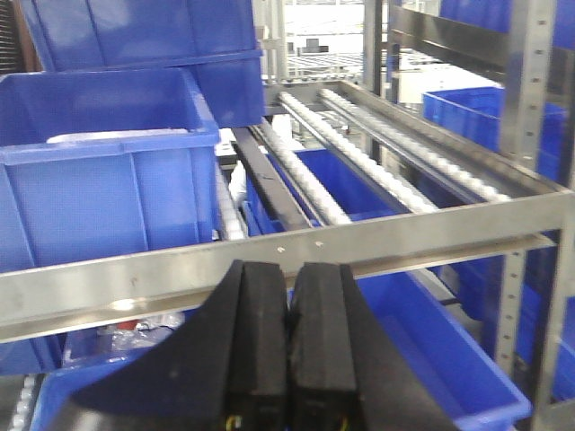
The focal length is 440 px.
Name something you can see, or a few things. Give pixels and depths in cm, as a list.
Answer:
- blue crate (109, 171): 54.0 cm
- roller shelf (359, 171): 89.8 cm

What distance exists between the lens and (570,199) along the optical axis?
2.312 ft

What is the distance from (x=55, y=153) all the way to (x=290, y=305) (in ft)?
1.548

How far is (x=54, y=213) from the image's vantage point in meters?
0.549

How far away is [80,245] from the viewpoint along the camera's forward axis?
581 millimetres

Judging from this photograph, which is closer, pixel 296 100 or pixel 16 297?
pixel 16 297

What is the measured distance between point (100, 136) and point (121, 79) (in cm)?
17.6

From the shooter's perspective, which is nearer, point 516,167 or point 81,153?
point 81,153

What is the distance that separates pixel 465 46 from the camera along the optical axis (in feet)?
3.394

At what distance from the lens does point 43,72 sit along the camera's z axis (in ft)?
2.877

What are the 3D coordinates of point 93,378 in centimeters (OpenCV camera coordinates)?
(-36.4, 36.4, 89.8)

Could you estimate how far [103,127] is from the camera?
3.049ft

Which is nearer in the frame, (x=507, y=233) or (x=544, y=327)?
(x=507, y=233)

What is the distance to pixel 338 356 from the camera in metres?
0.082

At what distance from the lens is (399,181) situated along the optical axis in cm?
78.8

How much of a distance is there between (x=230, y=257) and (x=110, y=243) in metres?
0.158

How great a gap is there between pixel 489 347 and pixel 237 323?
40.07 inches

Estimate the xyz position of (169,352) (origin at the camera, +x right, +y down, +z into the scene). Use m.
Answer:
(-0.018, 0.027, 0.076)
